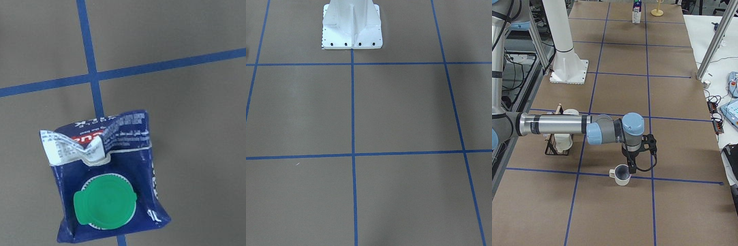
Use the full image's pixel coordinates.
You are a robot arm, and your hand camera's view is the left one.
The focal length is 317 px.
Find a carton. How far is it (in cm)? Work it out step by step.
Position in the image: (107, 185)
Opposite edges: (57, 185), (153, 168)
Size in pixels = √((153 − 57)² + (185 − 168)²) = 97 px
True size ≈ 5.5 cm
Distance = focal length × true size / size in pixels = 317 × 5.5 / 97 = 18.0 cm
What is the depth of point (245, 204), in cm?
38.0
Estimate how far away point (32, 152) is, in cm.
37.3
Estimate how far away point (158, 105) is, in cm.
37.5
